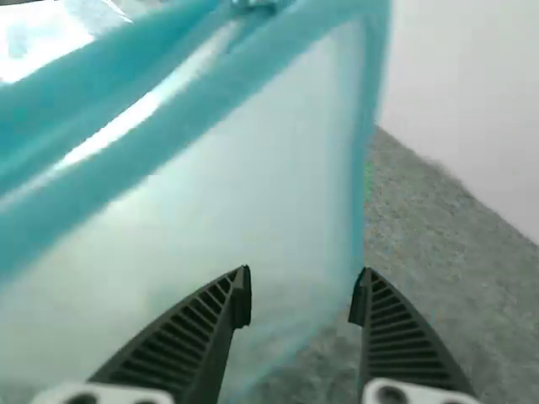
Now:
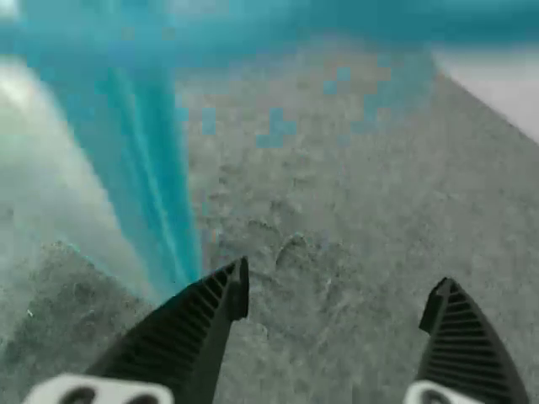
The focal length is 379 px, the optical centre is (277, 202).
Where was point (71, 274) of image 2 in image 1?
hidden
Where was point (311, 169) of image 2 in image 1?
hidden
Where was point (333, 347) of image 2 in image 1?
out of view
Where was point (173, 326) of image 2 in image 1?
on the gripper
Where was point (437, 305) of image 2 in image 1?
on the gripper
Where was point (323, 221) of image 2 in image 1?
hidden
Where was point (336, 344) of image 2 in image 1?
out of view
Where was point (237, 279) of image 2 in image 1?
on the gripper
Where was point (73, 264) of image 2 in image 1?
hidden
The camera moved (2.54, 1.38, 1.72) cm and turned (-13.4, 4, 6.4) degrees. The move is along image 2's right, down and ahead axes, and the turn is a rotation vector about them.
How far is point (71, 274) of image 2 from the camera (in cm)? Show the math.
Same point in image 1: hidden, so can't triangulate
Depth ≈ 27.5 cm
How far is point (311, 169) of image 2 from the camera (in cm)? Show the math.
Same point in image 1: hidden, so can't triangulate
Depth ≈ 34.7 cm
